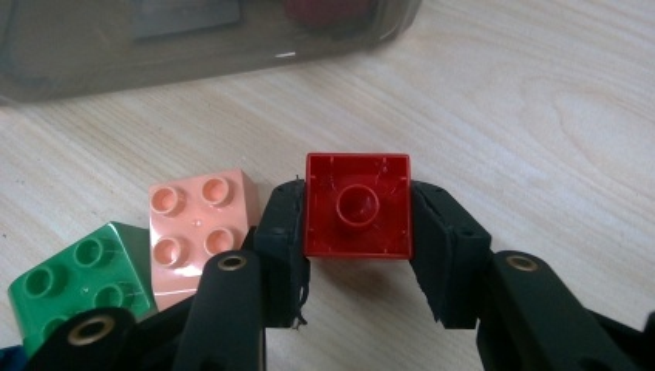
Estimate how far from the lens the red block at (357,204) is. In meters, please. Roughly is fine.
0.09 m
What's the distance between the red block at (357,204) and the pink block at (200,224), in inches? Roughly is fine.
2 in
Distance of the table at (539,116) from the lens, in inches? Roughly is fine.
5 in
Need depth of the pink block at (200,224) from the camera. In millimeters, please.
105 mm
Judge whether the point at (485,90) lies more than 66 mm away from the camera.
yes
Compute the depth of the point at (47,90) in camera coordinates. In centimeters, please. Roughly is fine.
14 cm
